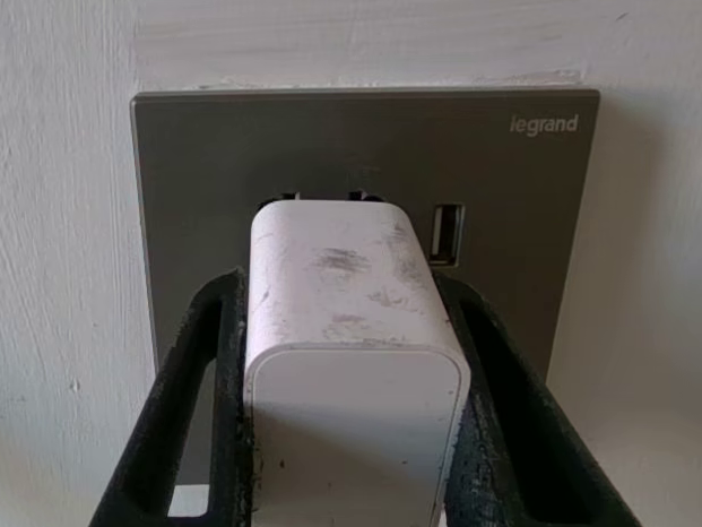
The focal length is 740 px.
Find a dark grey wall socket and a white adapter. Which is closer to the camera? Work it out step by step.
Dark grey wall socket: at (466, 154), depth ~ 14.8 cm
White adapter: at (355, 372), depth ~ 9.6 cm
Depths: 9.6 < 14.8
Closer: white adapter
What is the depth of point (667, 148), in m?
0.159
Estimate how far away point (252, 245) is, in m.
0.126
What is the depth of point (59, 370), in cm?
17.6
